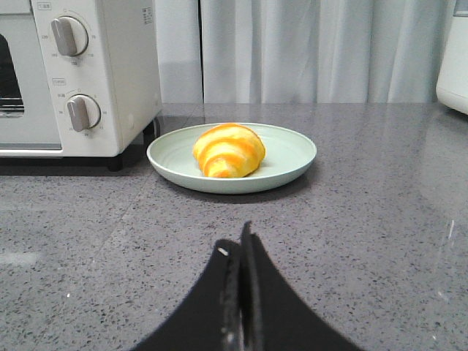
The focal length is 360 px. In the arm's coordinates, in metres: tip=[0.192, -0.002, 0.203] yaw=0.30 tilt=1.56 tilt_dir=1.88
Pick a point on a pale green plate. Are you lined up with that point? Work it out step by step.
Pale green plate: pixel (292, 150)
Where the gripper would land, going straight down: below the image
Error right in the image ≈ 0.067 m
Error up in the image ≈ 0.339 m
Image right, in the arm's axes = (cos(yaw), sin(yaw)) = (cos(0.30), sin(0.30)) = (0.955, 0.296)
Image up, in the arm's axes = (-sin(yaw), cos(yaw)) = (-0.296, 0.955)
Move = error right × image right + error up × image up = 0.067 × (0.955, 0.296) + 0.339 × (-0.296, 0.955) = (-0.036, 0.344) m
New position = tip + move = (0.192, -0.002) + (-0.036, 0.344) = (0.156, 0.342) m
Distance to move = √((-0.036)² + 0.344²) = 0.346 m
Lined up (within 0.02 m)? 0.346 ≥ 0.02, so no
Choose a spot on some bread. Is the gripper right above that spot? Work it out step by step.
Bread: pixel (228, 150)
Where the gripper would land, going straight down: below the image
Error right in the image ≈ -0.012 m
Error up in the image ≈ 0.263 m
Image right, in the arm's axes = (cos(yaw), sin(yaw)) = (cos(0.30), sin(0.30)) = (0.955, 0.296)
Image up, in the arm's axes = (-sin(yaw), cos(yaw)) = (-0.296, 0.955)
Move = error right × image right + error up × image up = -0.012 × (0.955, 0.296) + 0.263 × (-0.296, 0.955) = (-0.089, 0.248) m
New position = tip + move = (0.192, -0.002) + (-0.089, 0.248) = (0.103, 0.246) m
Distance to move = √((-0.089)² + 0.248²) = 0.263 m
Lined up (within 0.02 m)? 0.263 ≥ 0.02, so no
